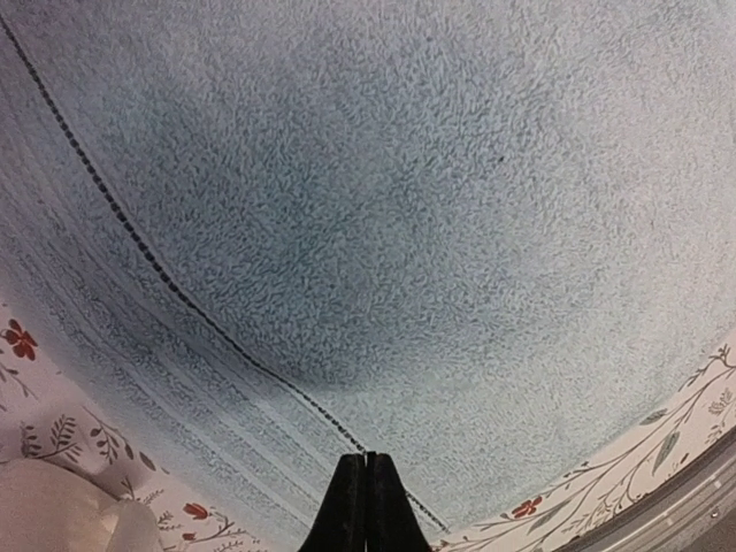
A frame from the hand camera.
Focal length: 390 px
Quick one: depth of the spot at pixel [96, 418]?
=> 12.4cm
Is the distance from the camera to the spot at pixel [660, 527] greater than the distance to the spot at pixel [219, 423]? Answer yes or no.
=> yes
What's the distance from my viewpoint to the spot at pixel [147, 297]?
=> 11.1cm
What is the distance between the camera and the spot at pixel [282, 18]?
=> 9.0cm
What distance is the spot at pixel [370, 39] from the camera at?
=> 9.4cm
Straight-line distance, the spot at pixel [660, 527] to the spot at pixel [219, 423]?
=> 32.2cm
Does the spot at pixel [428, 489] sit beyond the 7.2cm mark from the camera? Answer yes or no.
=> yes
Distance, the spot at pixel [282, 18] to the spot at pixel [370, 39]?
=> 2.5cm
